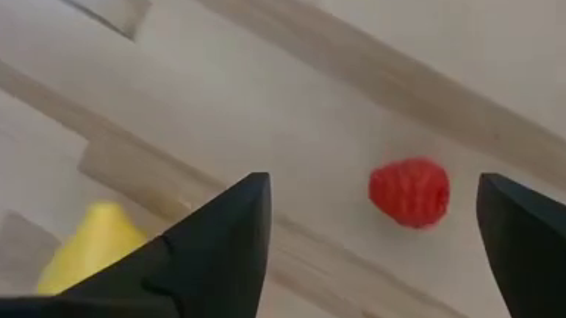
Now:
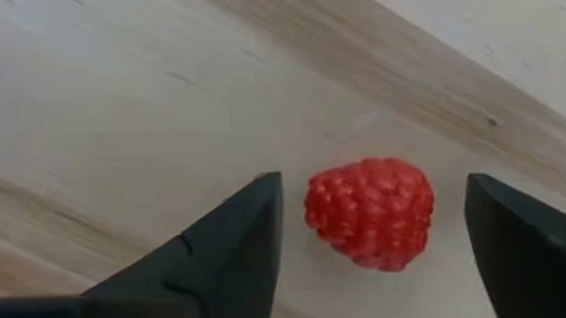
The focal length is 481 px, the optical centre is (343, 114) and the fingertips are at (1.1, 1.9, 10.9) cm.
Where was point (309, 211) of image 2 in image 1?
[370, 190]
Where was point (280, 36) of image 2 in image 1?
[352, 83]
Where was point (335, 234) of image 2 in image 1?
[386, 205]
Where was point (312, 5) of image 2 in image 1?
[372, 63]
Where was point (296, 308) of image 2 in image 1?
[360, 255]
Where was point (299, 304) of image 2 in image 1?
[362, 252]
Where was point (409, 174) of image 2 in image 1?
[432, 168]
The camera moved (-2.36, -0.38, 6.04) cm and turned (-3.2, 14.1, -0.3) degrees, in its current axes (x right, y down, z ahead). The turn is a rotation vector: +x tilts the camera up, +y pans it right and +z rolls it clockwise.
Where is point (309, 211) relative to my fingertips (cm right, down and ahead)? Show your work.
Match in image 1: (370, 190)
Lens distortion: small
Without the rotation = (370, 190) rotated by (3.2, -14.1, 0.3) degrees = (250, 163)
Parallax in x = 250 - 309 = -59 px
Pixels from centre = 250 - 343 = -93 px
Depth = (focal length * move right - pixels from centre * move ahead) / parallax = (481 * (-2.36) - (-93) * 6.04) / (-59) = (-1135.16 - (-561.72)) / (-59) = -573.44 / (-59) = 9.7 cm
Right of the camera = (x - centre x) * depth / focal length = (309 - 343) * 9.7 / 481 = -0.7 cm
Down from the camera = (y - centre y) * depth / focal length = (211 - 114) * 9.7 / 481 = 2.0 cm
From the fingertips = (right, down, depth) - fingertips = (-0.7, 2.0, 9.7) - (1.1, 1.9, 10.9) = (-1.8, 0.1, -1.2) cm
Is that point where the fingertips would close? yes
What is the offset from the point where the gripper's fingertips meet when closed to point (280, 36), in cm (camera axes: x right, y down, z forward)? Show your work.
Match in image 1: (352, 83)
Lens distortion: small
Without the rotation = (352, 83) rotated by (3.2, -14.1, 0.3) degrees = (232, 54)
Parallax in x = 232 - 280 = -48 px
Pixels from centre = 232 - 343 = -111 px
Depth = (focal length * move right - pixels from centre * move ahead) / parallax = (481 * (-2.36) - (-111) * 6.04) / (-48) = (-1135.16 - (-670.44)) / (-48) = -464.72 / (-48) = 9.7 cm
Right of the camera = (x - centre x) * depth / focal length = (280 - 343) * 9.7 / 481 = -1.3 cm
Down from the camera = (y - centre y) * depth / focal length = (36 - 114) * 9.7 / 481 = -1.6 cm
From the fingertips = (right, down, depth) - fingertips = (-1.3, -1.6, 9.7) - (1.1, 1.9, 10.9) = (-2.4, -3.5, -1.2) cm
Is that point where the fingertips would close? no
